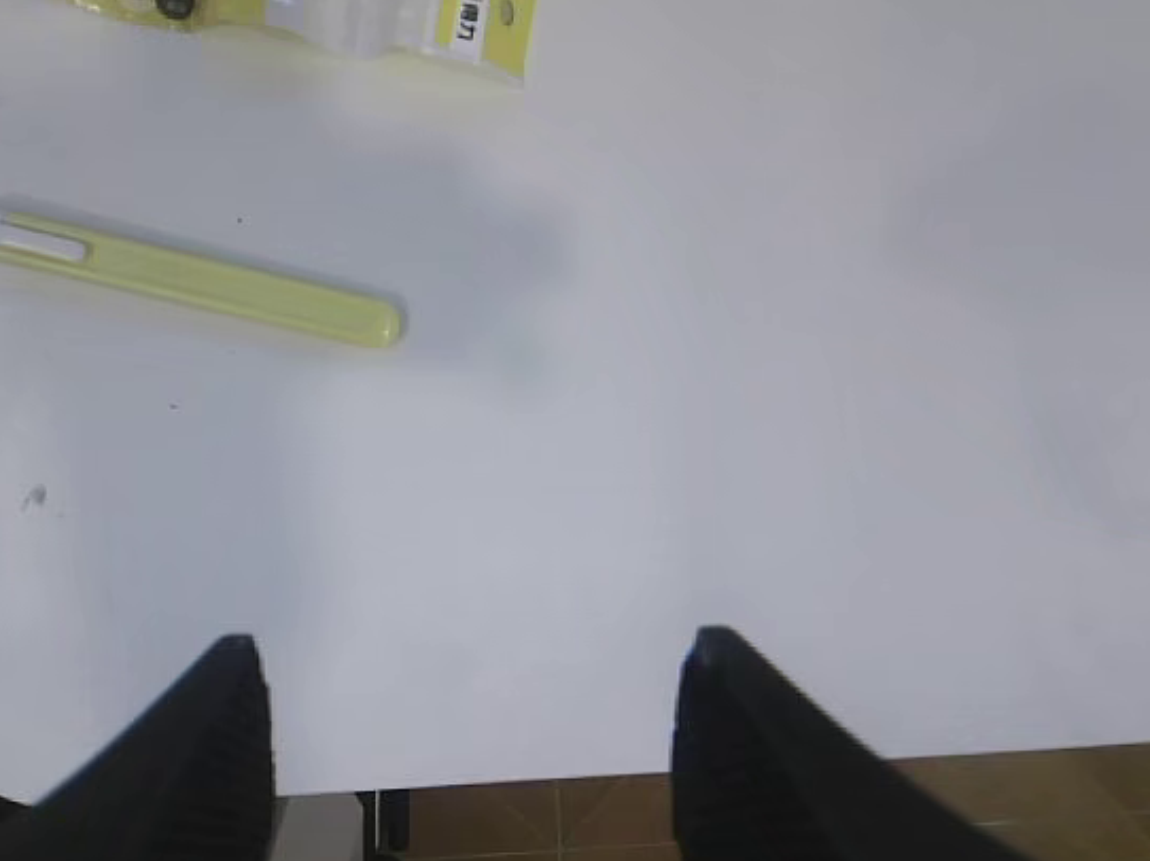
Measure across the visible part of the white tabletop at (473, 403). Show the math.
Real size ≈ 21.7 cm
Edge pixels: (473, 77), (473, 781)
Size in the image = 781 − 77 = 704 px
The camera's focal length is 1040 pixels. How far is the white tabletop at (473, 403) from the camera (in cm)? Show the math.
Depth = focal length × real size / size in the image = 1040 × 21.7 / 704 = 32.1 cm
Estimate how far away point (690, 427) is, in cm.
32.5
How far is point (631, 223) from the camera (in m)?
0.320
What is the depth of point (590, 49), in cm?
31.6
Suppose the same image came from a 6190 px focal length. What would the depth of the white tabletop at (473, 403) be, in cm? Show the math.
Depth = focal length × real size / size in the image = 6190 × 21.7 / 704 = 190.8 cm
